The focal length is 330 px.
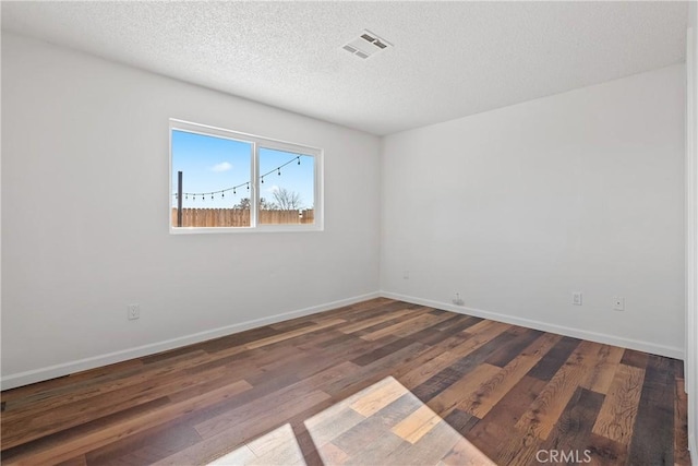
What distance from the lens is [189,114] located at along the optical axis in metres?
3.10

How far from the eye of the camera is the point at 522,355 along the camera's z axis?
2834 mm

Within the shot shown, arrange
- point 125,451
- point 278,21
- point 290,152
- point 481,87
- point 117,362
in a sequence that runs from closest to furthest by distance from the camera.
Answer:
point 125,451 < point 278,21 < point 117,362 < point 481,87 < point 290,152

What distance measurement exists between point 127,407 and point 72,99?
224cm

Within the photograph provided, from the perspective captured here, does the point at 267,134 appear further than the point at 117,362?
Yes

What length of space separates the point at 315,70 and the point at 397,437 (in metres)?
2.72

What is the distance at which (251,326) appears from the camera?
3.56 metres

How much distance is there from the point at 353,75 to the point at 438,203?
6.90ft

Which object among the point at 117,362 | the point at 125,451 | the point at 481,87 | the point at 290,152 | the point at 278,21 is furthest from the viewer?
the point at 290,152

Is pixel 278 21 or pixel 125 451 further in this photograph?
pixel 278 21

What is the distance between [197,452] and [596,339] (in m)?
3.43

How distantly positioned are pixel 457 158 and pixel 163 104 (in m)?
3.27

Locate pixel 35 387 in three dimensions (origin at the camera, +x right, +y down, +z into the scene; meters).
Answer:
(-2.15, 1.06, 2.28)

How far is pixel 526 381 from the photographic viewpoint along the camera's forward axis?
2.36 m

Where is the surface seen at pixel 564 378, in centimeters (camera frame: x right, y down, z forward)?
(156, 105, 241)

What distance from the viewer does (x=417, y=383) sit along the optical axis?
2.35m

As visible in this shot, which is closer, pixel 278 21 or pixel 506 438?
pixel 506 438

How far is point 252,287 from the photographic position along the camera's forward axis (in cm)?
359

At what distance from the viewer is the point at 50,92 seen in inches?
95.0

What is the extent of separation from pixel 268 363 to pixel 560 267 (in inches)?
116

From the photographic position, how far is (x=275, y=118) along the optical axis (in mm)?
3754

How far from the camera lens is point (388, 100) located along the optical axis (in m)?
3.55

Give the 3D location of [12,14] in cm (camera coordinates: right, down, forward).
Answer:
(-211, -137, 208)
